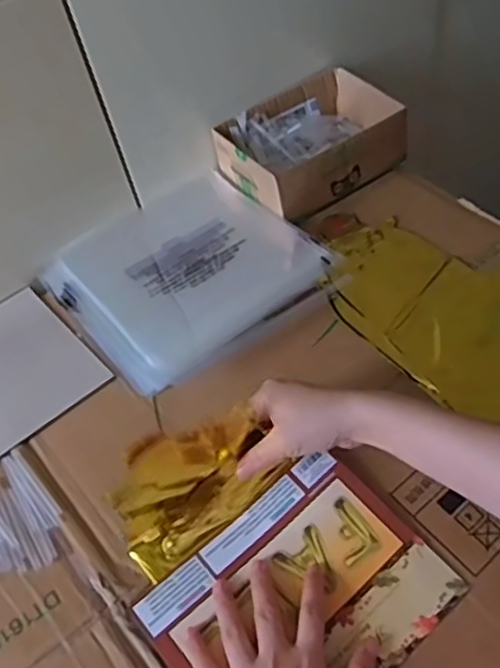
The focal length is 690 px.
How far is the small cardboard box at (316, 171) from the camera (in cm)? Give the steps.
Edges: (235, 186), (395, 99)
True span ≈ 20.6 cm
Span in pixels = sqrt((395 - 235)^2 + (186 - 99)^2) = 182 px
Depth = focal length * true span / span in pixels = 690 * 20.6 / 182 = 78.1 cm
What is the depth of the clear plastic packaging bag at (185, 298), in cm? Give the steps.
Edges: (88, 342), (276, 214)
True span ≈ 23.3 cm
Span in pixels = sqrt((276 - 88)^2 + (342 - 214)^2) = 227 px
Depth = focal length * true span / span in pixels = 690 * 23.3 / 227 = 70.8 cm
